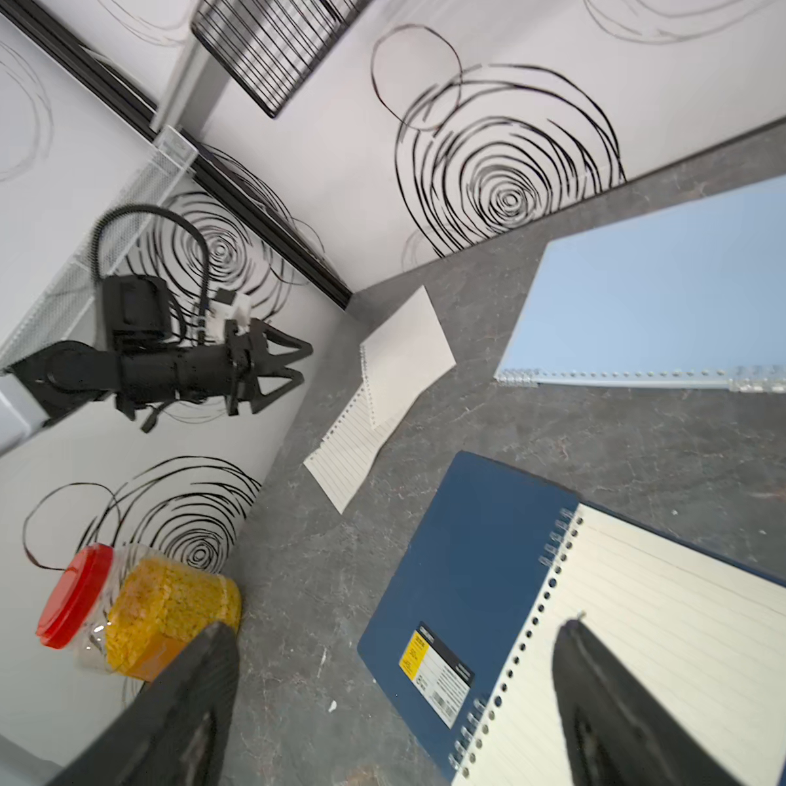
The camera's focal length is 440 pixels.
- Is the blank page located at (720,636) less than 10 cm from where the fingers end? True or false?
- false
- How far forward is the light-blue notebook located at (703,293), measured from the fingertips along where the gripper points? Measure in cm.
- 29 cm
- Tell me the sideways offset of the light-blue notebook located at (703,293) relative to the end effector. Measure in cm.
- right 25 cm
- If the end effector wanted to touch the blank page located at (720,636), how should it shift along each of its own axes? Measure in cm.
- right 18 cm / down 14 cm / forward 10 cm
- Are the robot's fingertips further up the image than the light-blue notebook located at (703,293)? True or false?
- false
